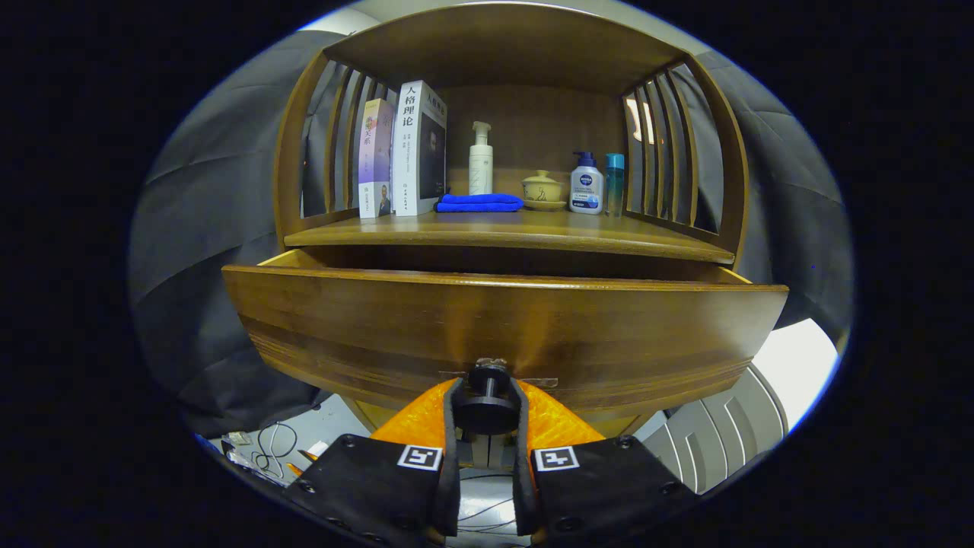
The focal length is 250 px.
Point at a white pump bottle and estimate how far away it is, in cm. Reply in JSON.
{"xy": [482, 151], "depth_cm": 38.2}
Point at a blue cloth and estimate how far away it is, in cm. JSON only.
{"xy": [485, 202], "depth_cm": 36.8}
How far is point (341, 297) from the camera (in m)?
0.124
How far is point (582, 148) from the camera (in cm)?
43.9
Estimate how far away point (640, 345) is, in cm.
12.1
